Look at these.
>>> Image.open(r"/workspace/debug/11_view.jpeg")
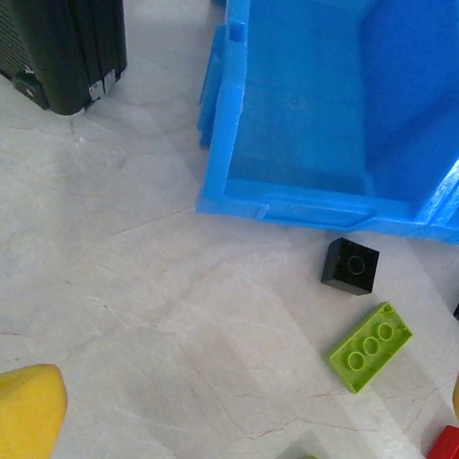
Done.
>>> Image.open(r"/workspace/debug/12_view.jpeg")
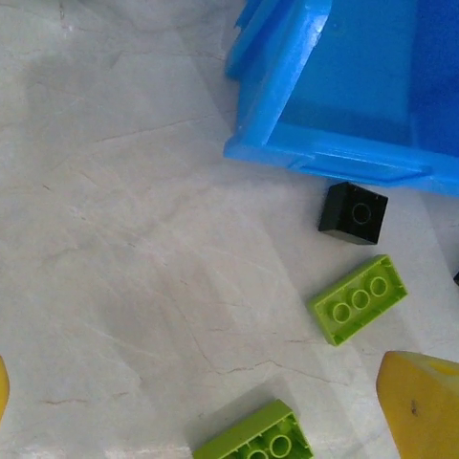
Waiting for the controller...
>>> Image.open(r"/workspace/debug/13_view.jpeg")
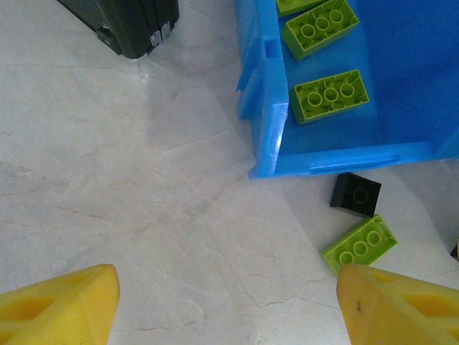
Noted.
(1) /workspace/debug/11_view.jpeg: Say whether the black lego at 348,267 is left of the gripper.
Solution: no
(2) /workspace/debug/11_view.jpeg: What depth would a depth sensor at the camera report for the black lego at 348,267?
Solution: ~27.4 cm
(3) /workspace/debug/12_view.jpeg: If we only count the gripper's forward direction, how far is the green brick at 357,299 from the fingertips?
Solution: ~13.5 cm
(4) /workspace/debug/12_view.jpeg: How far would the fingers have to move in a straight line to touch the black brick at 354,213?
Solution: ~18.1 cm
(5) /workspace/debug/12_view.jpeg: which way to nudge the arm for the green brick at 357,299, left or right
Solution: right
